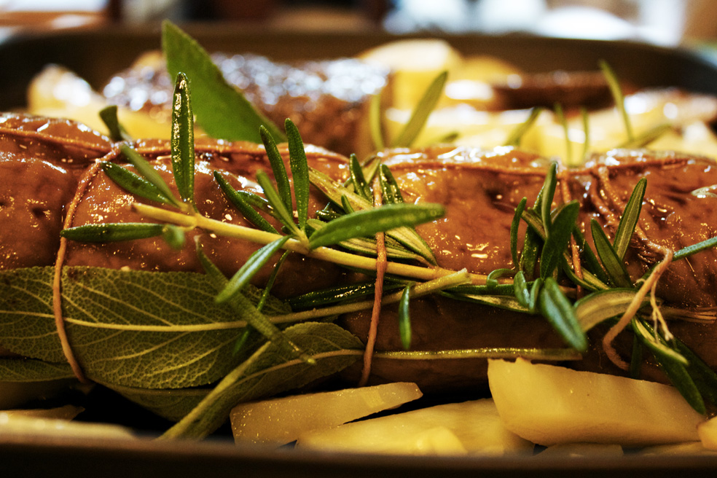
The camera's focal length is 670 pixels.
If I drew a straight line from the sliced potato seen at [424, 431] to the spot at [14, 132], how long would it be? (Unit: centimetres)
11.4
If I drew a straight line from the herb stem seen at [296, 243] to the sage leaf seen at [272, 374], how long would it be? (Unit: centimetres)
3.3
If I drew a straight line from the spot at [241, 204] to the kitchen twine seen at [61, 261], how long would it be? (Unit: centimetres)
3.9
